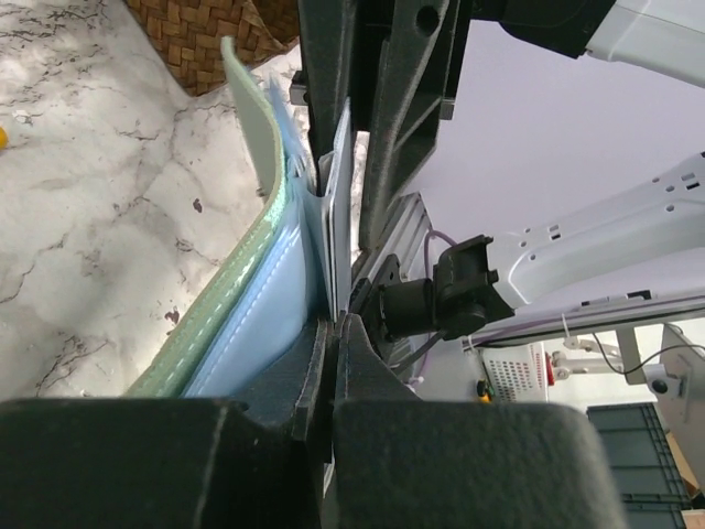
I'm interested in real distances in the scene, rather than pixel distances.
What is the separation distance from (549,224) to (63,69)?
0.385 metres

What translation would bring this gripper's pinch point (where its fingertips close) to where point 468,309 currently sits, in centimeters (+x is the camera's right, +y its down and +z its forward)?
(11.7, 2.0, 27.3)

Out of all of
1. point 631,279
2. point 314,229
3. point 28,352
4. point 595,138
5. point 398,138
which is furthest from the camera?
point 631,279

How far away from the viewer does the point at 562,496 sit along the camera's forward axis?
0.096ft

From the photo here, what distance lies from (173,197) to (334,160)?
0.546 feet

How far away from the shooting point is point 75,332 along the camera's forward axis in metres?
0.201

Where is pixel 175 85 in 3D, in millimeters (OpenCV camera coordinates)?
(-124, -126, 293)

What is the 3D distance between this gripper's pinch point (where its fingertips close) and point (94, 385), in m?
0.135

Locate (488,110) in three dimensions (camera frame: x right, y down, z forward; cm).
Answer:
(20.1, -24.1, 65.2)

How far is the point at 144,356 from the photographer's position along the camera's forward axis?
0.754 feet

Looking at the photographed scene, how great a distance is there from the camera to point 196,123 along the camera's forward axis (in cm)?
30.4

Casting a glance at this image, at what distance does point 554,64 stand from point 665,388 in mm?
612

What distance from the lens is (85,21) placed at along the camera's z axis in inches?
9.47

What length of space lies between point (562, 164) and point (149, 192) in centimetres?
60.8

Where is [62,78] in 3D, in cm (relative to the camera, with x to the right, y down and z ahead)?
(-15.2, -9.9, 22.1)

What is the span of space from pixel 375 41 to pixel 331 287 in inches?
4.24

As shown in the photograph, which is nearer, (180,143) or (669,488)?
(180,143)

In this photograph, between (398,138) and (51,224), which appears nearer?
(398,138)

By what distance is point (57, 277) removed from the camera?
7.83 inches

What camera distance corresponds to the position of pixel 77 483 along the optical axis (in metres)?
0.030

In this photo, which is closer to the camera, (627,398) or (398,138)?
(398,138)

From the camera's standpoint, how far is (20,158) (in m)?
0.195

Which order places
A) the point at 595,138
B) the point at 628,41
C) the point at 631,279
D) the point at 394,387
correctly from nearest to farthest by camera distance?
1. the point at 394,387
2. the point at 628,41
3. the point at 595,138
4. the point at 631,279

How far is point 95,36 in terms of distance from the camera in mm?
244

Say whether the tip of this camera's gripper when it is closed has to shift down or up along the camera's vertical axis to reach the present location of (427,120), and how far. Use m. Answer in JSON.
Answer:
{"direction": "up", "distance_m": 0.085}

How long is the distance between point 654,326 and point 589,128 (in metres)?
0.411

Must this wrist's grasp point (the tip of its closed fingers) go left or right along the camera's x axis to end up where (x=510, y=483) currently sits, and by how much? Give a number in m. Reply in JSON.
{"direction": "right", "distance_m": 0.018}
